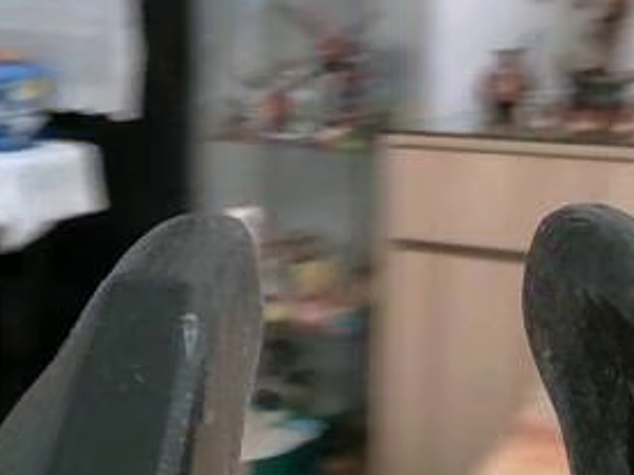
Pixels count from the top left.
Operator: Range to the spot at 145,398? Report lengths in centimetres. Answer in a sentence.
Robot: Seen from the camera, the spot at 145,398 lies at a depth of 6.4 cm.
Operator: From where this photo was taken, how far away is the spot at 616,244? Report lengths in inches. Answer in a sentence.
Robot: Along the camera's viewing axis, the spot at 616,244 is 3.4 in out.
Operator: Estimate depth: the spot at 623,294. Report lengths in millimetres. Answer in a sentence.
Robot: The depth of the spot at 623,294 is 77 mm.
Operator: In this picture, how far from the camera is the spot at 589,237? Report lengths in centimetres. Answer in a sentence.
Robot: Looking through the camera, the spot at 589,237 is about 9.0 cm away.
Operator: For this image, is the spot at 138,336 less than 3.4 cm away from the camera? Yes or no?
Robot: no
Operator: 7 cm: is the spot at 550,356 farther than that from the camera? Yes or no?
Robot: yes
